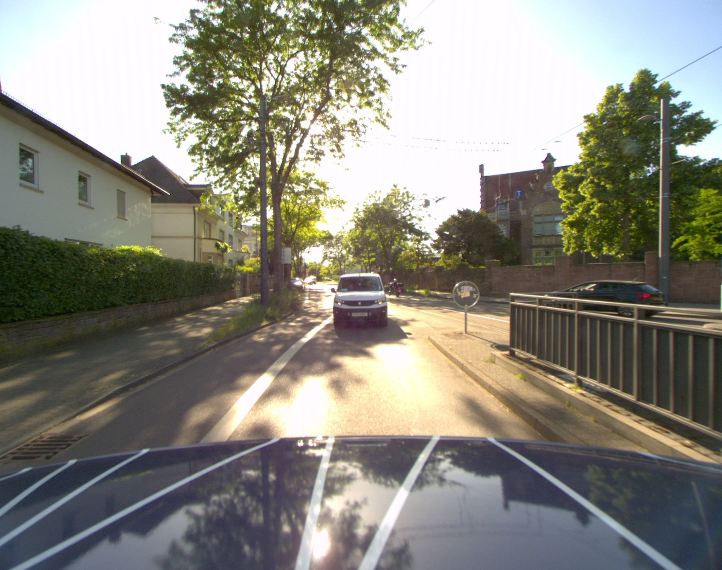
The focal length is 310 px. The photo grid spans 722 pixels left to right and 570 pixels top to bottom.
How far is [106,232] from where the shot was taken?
14039mm

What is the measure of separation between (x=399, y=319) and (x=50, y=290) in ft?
34.7

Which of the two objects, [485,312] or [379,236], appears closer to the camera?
[485,312]

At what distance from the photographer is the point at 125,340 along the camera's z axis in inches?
289

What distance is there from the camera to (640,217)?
25.2 metres

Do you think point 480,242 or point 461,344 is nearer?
point 461,344

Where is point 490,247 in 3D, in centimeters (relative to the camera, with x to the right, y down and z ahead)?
(1388, -411, 3548)

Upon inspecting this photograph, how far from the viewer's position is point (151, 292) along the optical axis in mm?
9191

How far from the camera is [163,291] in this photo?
392 inches

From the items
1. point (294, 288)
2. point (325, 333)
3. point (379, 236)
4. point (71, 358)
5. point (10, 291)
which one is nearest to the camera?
point (10, 291)

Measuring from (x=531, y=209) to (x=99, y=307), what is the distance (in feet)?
158

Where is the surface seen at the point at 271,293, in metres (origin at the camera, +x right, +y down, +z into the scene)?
(-4.89, 0.47, 16.21)

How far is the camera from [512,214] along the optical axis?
1893 inches

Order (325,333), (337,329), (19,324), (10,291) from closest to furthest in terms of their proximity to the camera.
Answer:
(10,291)
(19,324)
(325,333)
(337,329)

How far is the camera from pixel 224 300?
57.5 ft

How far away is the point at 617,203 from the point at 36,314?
3526 centimetres

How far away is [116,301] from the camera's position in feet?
24.7

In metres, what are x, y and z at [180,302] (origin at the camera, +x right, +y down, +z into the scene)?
(-7.03, 0.67, 11.32)

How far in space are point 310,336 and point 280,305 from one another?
13.8 feet

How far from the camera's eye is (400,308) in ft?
55.7

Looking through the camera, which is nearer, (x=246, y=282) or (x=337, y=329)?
(x=337, y=329)

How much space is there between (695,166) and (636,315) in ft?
49.4

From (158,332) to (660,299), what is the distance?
16.8 m
